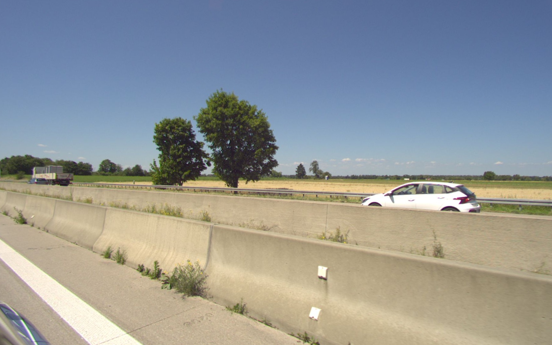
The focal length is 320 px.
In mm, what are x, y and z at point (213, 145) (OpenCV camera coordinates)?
(-8120, -3423, 40949)

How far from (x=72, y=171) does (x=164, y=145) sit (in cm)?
1854

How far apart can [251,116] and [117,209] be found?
89.2 ft

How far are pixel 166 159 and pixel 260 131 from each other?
17389 millimetres

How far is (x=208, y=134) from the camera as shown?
1421 inches

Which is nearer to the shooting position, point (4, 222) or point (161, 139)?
point (4, 222)

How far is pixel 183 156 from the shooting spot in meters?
44.2

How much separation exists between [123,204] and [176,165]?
35.4 m

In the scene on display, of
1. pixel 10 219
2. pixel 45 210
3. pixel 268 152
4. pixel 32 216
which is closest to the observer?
pixel 45 210

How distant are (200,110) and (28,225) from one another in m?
27.4

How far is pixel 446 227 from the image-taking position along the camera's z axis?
13.9ft

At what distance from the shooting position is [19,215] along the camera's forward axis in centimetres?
974

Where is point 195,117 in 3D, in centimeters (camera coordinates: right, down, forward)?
(-923, -607, 3614)

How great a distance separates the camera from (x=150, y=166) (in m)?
49.7

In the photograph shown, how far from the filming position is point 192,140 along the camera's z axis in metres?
45.9

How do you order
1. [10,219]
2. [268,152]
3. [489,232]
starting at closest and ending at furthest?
[489,232] → [10,219] → [268,152]

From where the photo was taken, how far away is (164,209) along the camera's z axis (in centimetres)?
900

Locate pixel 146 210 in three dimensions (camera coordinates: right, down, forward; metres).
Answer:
(-3.93, 1.10, 9.69)

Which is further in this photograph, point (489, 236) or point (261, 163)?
point (261, 163)

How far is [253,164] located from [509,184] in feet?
114

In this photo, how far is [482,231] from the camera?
157 inches

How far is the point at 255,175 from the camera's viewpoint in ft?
118

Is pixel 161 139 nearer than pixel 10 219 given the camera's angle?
No
